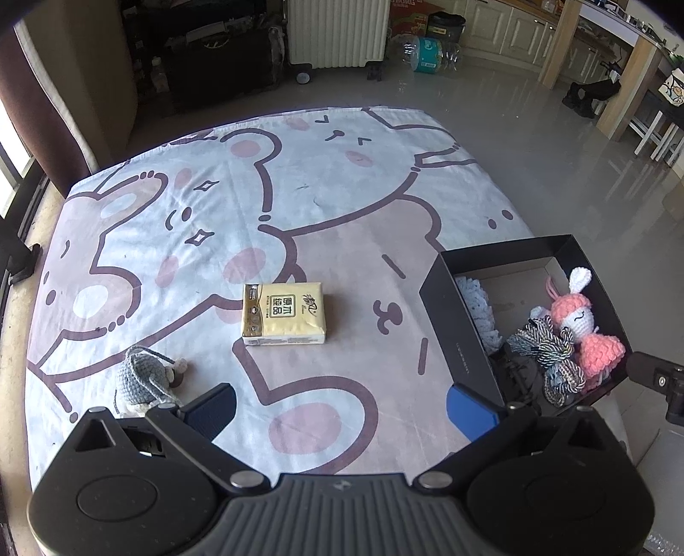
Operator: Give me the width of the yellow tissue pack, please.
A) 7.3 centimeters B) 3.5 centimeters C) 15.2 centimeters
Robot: A
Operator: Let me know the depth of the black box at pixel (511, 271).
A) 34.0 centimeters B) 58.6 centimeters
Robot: A
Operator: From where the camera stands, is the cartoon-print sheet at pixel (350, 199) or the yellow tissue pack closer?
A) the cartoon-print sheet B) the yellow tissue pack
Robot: B
